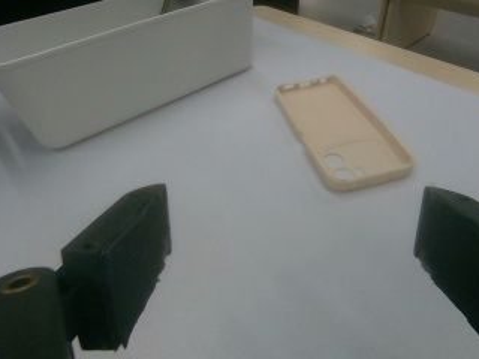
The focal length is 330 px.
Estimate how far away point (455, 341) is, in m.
0.187
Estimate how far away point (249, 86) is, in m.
0.398
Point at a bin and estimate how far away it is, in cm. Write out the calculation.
Location: (119, 68)
Opposite edges: (1, 94), (252, 31)
Size in the image = sqrt((252 - 1)^2 + (94 - 31)^2) = 259 px
Real size: about 26.1 cm
Distance from the camera = focal length * real size / size in the image = 330 * 26.1 / 259 = 33.3 cm
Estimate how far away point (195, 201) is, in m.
0.271
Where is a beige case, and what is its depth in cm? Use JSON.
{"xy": [343, 135], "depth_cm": 32.2}
